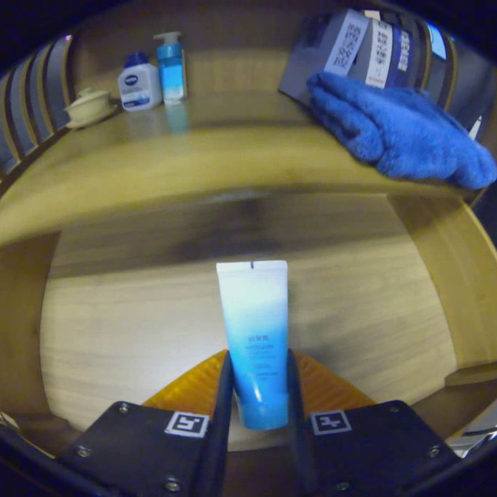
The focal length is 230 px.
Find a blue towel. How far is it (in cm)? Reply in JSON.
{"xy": [395, 129], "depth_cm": 11.5}
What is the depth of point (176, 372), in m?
0.181
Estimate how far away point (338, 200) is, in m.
0.312
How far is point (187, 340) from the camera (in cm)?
19.9
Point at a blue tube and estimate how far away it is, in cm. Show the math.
Pixel: (252, 279)
Edge pixels: (228, 345), (286, 344)
Apparent size = √((286 − 228)² + (345 − 344)²) = 58 px
Real size ≈ 3.2 cm
Depth = focal length × real size / apparent size = 230 × 3.2 / 58 = 12.7 cm
